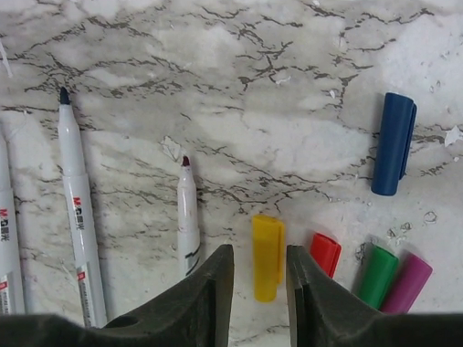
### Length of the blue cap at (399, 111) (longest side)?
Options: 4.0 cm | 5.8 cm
4.0 cm

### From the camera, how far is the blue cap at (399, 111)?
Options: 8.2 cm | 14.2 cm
14.2 cm

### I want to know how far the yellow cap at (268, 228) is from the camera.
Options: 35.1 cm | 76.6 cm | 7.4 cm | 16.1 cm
16.1 cm

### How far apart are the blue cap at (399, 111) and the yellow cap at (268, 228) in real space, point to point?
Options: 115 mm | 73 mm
73 mm

